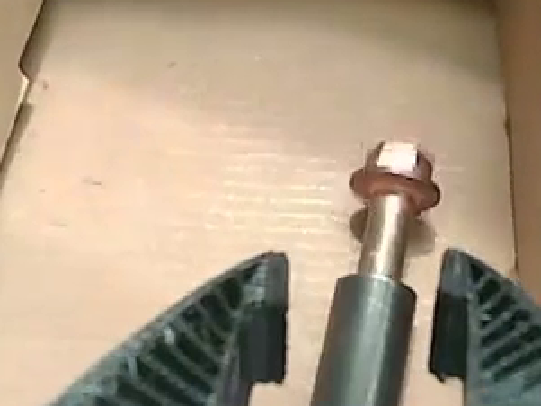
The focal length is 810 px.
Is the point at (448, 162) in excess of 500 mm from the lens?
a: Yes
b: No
b
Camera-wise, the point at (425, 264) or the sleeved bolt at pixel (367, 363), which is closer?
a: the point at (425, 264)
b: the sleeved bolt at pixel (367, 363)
b
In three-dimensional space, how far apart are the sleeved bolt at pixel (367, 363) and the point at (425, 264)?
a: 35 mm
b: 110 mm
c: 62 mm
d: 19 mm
a
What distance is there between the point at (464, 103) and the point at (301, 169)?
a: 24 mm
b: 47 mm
b
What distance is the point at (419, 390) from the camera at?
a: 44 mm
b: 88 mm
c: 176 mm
c
